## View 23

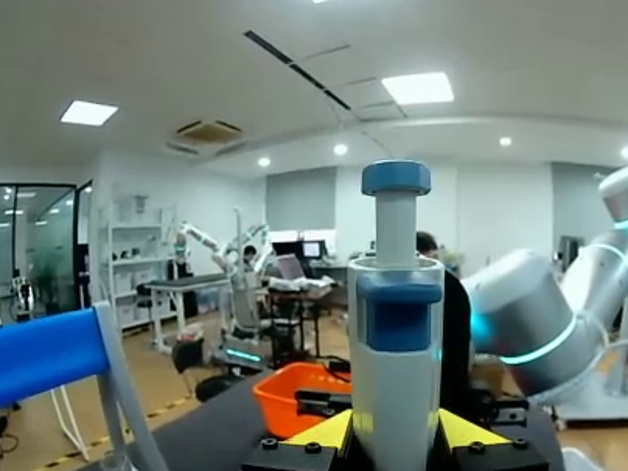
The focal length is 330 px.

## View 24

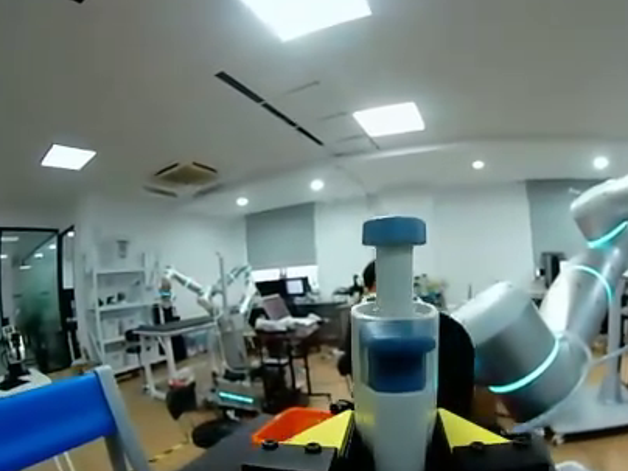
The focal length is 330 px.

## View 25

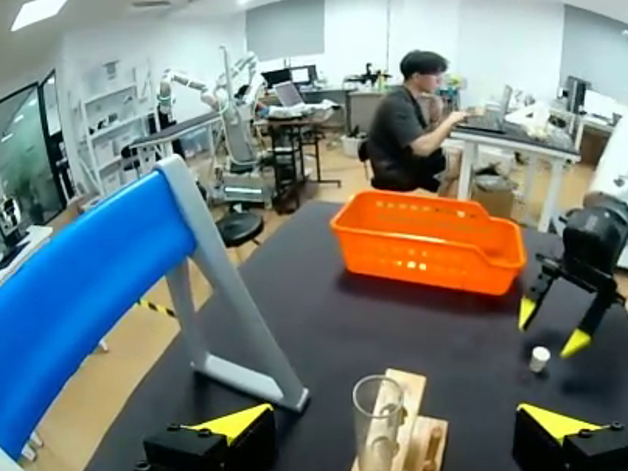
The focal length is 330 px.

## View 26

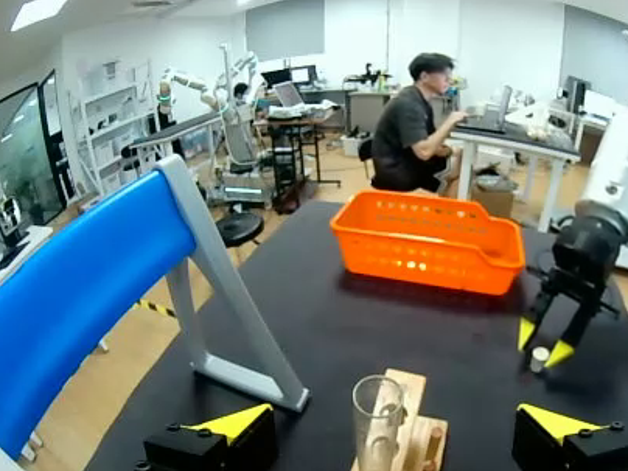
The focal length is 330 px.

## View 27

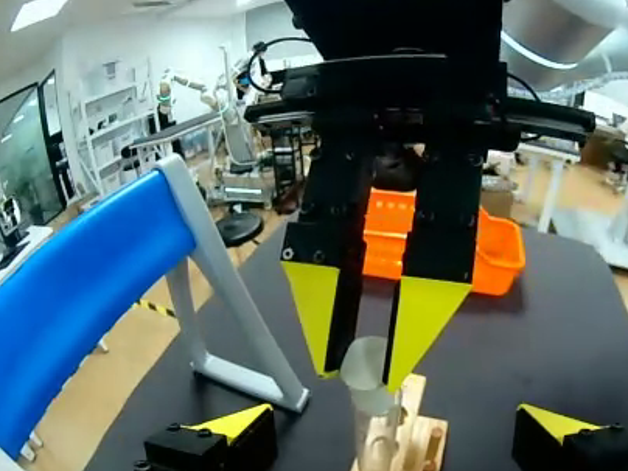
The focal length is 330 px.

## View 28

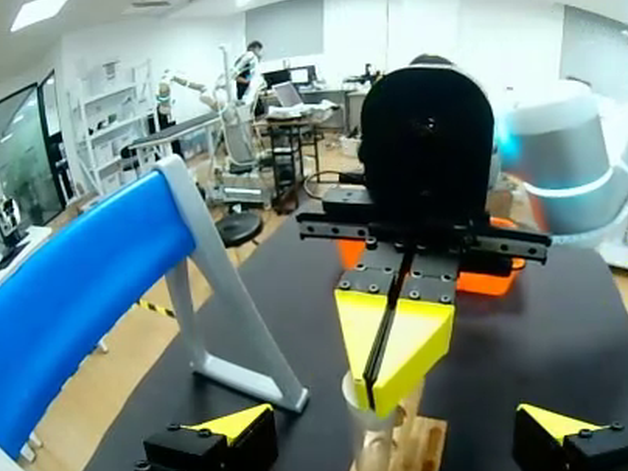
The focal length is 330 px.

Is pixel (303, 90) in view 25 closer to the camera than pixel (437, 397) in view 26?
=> No.
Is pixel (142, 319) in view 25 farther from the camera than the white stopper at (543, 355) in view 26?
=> Yes.
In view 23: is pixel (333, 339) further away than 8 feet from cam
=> Yes.
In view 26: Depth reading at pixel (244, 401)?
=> 1.1 feet.
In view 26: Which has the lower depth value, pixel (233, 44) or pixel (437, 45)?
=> Pixel (437, 45).
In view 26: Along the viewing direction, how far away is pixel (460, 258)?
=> 1.4 feet.
